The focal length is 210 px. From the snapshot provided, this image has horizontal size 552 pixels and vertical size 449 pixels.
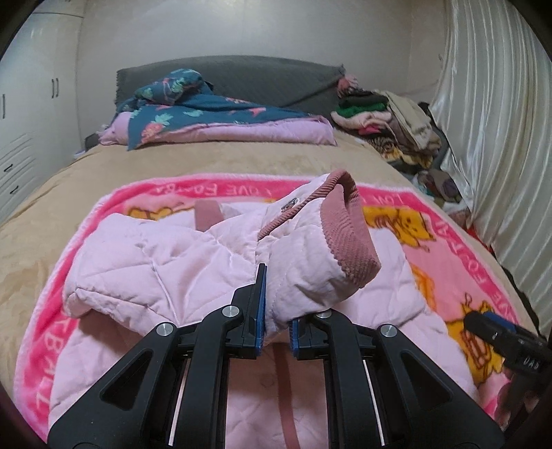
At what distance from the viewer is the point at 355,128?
1.48m

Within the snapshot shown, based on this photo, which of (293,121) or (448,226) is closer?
(448,226)

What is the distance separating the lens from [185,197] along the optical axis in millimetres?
512

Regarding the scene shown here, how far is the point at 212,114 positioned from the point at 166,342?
4.096 ft

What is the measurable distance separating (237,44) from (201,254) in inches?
85.63

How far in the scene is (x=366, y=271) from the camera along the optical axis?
7.5cm

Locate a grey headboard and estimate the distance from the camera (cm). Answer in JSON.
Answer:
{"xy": [262, 76], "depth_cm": 156.6}

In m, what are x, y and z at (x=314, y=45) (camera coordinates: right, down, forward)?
(0.383, -1.734, 1.553)

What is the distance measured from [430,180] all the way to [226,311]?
1.78 meters

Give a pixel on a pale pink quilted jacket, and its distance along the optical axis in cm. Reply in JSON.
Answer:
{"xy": [166, 269], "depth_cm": 14.6}

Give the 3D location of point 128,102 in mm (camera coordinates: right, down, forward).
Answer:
(-1093, -865, 1107)

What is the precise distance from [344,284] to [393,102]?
192.9 centimetres

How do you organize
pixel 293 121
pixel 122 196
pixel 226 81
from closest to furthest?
pixel 122 196, pixel 293 121, pixel 226 81

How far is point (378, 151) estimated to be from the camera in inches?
56.09

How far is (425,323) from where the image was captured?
0.23 meters

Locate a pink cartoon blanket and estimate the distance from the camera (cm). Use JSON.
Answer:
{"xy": [445, 242], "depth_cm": 44.9}

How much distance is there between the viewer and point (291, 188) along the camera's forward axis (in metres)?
0.61

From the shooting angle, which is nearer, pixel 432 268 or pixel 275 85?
pixel 432 268

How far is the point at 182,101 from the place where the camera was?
1.12m

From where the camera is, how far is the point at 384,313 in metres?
0.24
